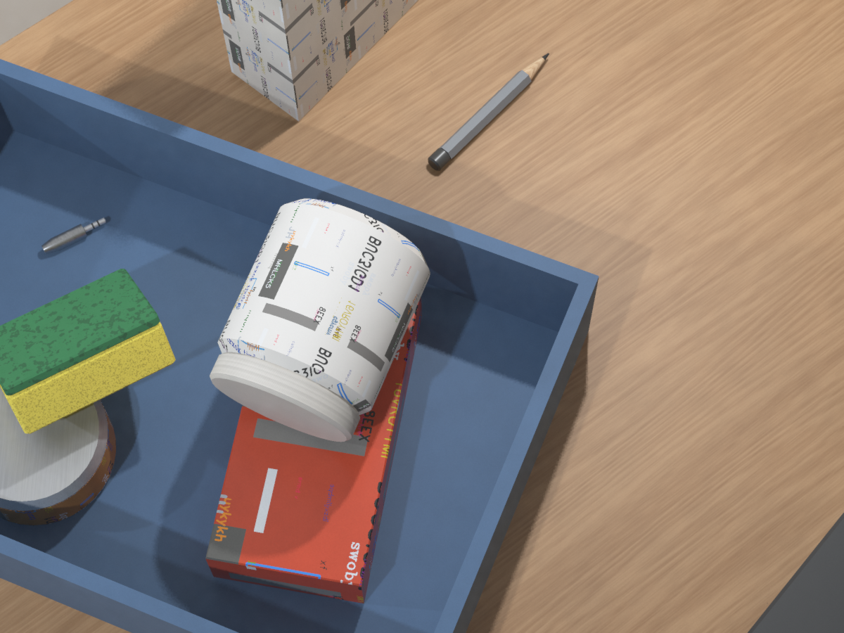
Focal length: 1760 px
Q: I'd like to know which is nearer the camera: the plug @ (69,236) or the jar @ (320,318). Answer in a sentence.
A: Out of the plug @ (69,236) and the jar @ (320,318), closest to the camera is the jar.
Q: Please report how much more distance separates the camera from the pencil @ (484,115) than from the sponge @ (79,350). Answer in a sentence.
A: The pencil @ (484,115) sits deeper in the scene than the sponge @ (79,350), by 14.9 cm.
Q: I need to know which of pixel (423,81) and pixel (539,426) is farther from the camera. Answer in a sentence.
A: Of pixel (423,81) and pixel (539,426), the more distant from the viewpoint is pixel (423,81).
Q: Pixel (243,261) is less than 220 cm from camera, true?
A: yes
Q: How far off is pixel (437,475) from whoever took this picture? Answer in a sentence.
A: The distance from the camera to pixel (437,475) is 98.3 cm.
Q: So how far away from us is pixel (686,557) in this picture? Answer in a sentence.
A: The photo places pixel (686,557) at a depth of 96.5 cm.
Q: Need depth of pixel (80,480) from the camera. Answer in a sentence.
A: Measured from the camera, pixel (80,480) is 94.9 cm away.
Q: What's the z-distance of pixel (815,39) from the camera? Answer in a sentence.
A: Pixel (815,39) appears at a camera distance of 109.8 cm.
